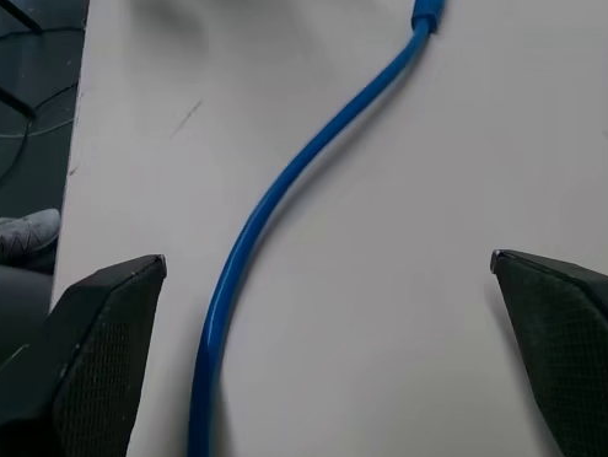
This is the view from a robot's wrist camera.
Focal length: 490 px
| viewer distance to point (122,453) (cm) | 7.5 |
| point (430,3) depth estimate (cm) | 18.8 |
| farther target (point (130,1), point (391,278)) | point (130,1) |
